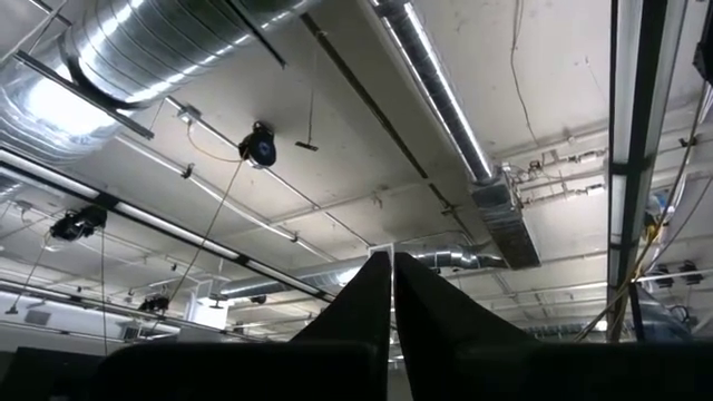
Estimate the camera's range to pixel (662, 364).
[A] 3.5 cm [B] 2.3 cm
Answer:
[A]
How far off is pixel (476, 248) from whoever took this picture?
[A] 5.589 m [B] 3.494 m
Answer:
[B]
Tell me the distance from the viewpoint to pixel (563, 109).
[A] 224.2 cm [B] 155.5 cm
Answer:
[A]
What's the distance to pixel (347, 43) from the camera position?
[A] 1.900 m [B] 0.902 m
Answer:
[A]
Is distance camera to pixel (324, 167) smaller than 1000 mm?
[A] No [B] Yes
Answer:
[A]
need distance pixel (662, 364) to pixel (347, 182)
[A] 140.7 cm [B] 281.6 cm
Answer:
[B]
